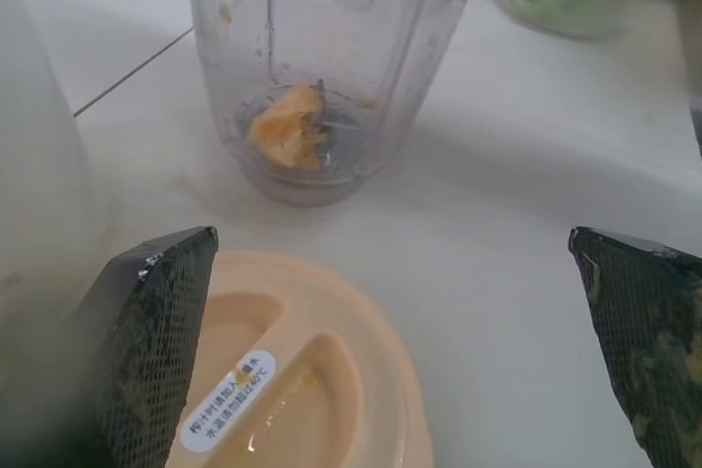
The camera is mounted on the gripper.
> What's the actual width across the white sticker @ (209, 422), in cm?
I'd estimate 1.1 centimeters.
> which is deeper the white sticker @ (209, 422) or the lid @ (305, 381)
The lid.
